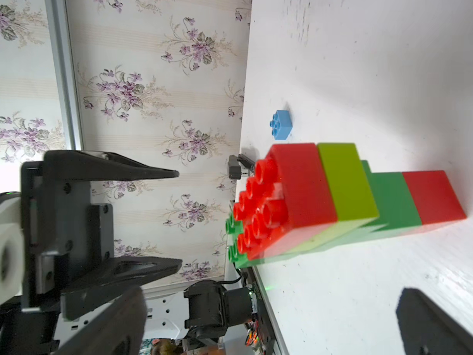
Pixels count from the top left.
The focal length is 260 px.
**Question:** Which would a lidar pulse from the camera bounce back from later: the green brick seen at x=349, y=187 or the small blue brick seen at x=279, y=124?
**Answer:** the small blue brick

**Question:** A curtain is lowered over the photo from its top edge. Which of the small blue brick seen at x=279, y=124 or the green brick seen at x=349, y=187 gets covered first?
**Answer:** the small blue brick

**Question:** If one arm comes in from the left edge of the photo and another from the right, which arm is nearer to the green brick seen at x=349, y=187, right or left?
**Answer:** right

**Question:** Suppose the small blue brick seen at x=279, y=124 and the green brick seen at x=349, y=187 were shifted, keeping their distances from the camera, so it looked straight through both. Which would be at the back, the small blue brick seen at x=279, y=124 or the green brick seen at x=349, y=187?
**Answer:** the small blue brick

